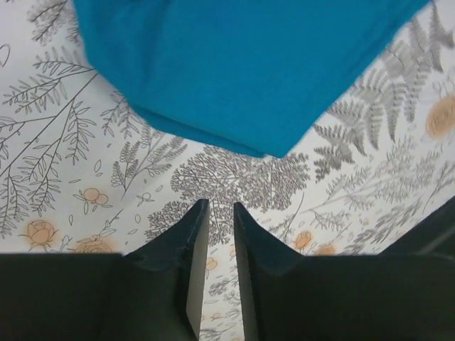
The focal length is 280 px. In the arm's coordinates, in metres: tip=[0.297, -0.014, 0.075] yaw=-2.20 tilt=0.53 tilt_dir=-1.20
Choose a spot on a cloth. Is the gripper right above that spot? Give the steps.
Cloth: at (237, 76)
Spot straight below the gripper: (194, 163)
Error right in the picture ≈ 0.029 m
Error up in the picture ≈ 0.060 m
Picture right, in the arm's axes = (cos(yaw), sin(yaw)) = (cos(-2.20), sin(-2.20)) = (-0.589, -0.808)
Picture up, in the arm's axes = (-sin(yaw), cos(yaw)) = (0.808, -0.589)
Move = error right × picture right + error up × picture up = 0.029 × (-0.589, -0.808) + 0.060 × (0.808, -0.589) = (0.031, -0.059) m
New position = tip + move = (0.297, -0.014) + (0.031, -0.059) = (0.328, -0.073) m
Length of the move = √(0.031² + (-0.059)²) = 0.067 m
Lined up (within 0.02 m)? 0.067 ≥ 0.02, so no
